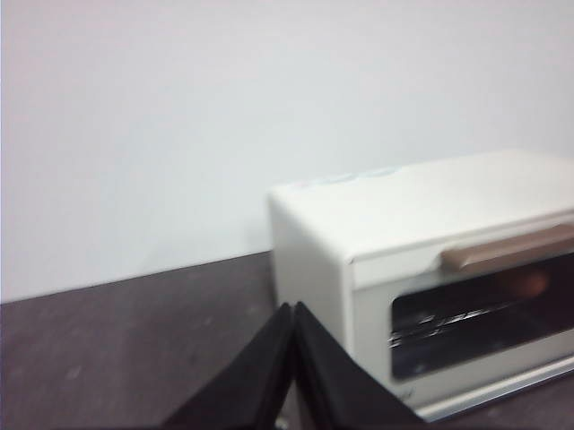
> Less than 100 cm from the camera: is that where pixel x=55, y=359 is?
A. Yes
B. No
A
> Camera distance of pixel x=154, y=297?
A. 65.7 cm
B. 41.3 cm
A
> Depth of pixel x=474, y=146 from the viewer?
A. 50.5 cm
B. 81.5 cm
B
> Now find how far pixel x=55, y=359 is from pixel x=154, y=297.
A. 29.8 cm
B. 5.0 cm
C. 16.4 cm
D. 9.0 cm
C
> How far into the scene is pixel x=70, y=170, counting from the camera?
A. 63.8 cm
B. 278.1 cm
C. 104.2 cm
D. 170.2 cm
A
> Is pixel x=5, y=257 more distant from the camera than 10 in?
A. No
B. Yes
B
